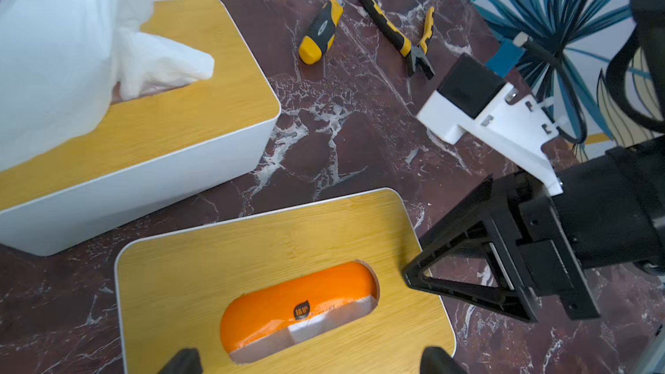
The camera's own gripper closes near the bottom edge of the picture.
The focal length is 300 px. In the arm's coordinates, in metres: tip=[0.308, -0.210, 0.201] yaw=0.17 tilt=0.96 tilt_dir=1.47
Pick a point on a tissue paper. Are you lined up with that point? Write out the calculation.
Tissue paper: pixel (36, 65)
Going straight down, the gripper lands at: (253, 352)
Error right in the image ≈ -0.116 m
Error up in the image ≈ 0.109 m
Image right, in the arm's axes = (cos(yaw), sin(yaw)) = (cos(0.17), sin(0.17)) = (0.986, 0.169)
Image up, in the arm's axes = (-sin(yaw), cos(yaw)) = (-0.169, 0.986)
Move = error right × image right + error up × image up = -0.116 × (0.986, 0.169) + 0.109 × (-0.169, 0.986) = (-0.133, 0.088) m
New position = tip + move = (0.308, -0.210) + (-0.133, 0.088) = (0.175, -0.122) m
Distance to move = √((-0.133)² + 0.088²) = 0.159 m
Lined up (within 0.02 m)? 0.159 ≥ 0.02, so no
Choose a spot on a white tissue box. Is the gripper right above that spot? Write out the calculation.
White tissue box: pixel (171, 143)
Going straight down, the gripper lands at: (253, 352)
Error right in the image ≈ -0.066 m
Error up in the image ≈ 0.122 m
Image right, in the arm's axes = (cos(yaw), sin(yaw)) = (cos(0.17), sin(0.17)) = (0.986, 0.169)
Image up, in the arm's axes = (-sin(yaw), cos(yaw)) = (-0.169, 0.986)
Move = error right × image right + error up × image up = -0.066 × (0.986, 0.169) + 0.122 × (-0.169, 0.986) = (-0.086, 0.109) m
New position = tip + move = (0.308, -0.210) + (-0.086, 0.109) = (0.222, -0.101) m
Distance to move = √((-0.086)² + 0.109²) = 0.139 m
Lined up (within 0.02 m)? 0.139 ≥ 0.02, so no
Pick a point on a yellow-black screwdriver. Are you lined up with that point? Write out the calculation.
Yellow-black screwdriver: pixel (317, 41)
Going straight down, the gripper lands at: (253, 352)
Error right in the image ≈ 0.071 m
Error up in the image ≈ 0.344 m
Image right, in the arm's axes = (cos(yaw), sin(yaw)) = (cos(0.17), sin(0.17)) = (0.986, 0.169)
Image up, in the arm's axes = (-sin(yaw), cos(yaw)) = (-0.169, 0.986)
Move = error right × image right + error up × image up = 0.071 × (0.986, 0.169) + 0.344 × (-0.169, 0.986) = (0.012, 0.351) m
New position = tip + move = (0.308, -0.210) + (0.012, 0.351) = (0.320, 0.141) m
Distance to move = √(0.012² + 0.351²) = 0.351 m
Lined up (within 0.02 m)? 0.351 ≥ 0.02, so no
